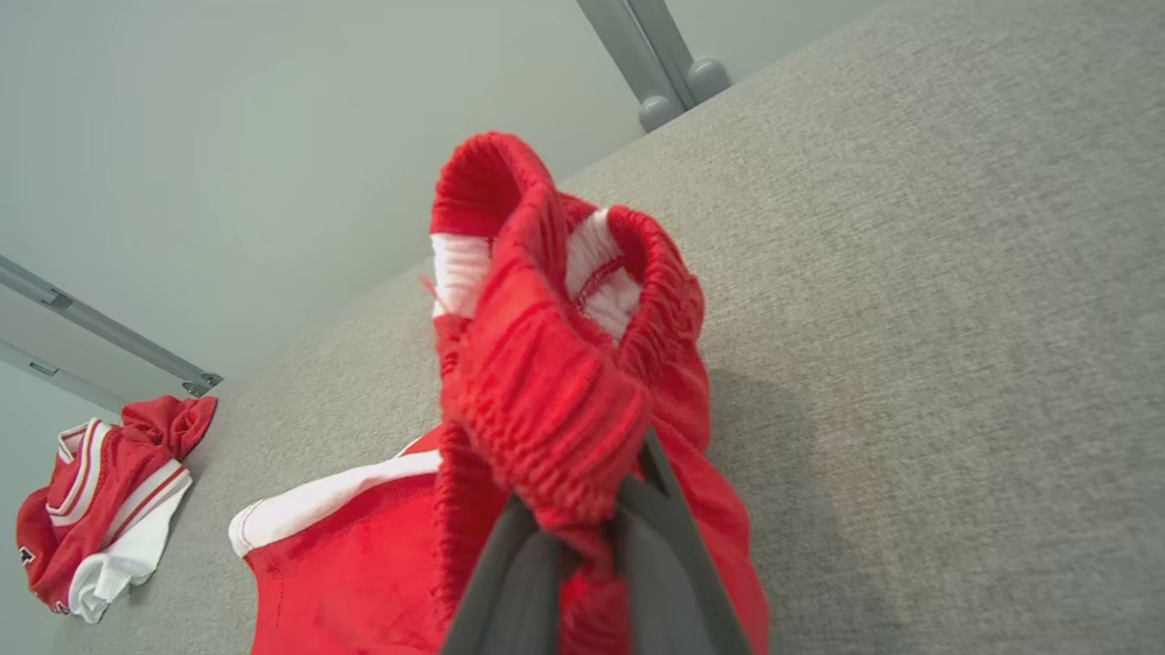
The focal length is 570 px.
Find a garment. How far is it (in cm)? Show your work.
Position in the image: (92, 518)
Edge pixels: (58, 612), (142, 403)
Apparent size = sqrt((142 - 58)^2 + (612 - 403)^2) = 225 px
Real size: about 16.5 cm
Distance = focal length * real size / apparent size = 570 * 16.5 / 225 = 41.8 cm
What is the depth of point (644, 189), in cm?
28.8
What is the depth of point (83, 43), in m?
0.556
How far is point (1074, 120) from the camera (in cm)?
17.0
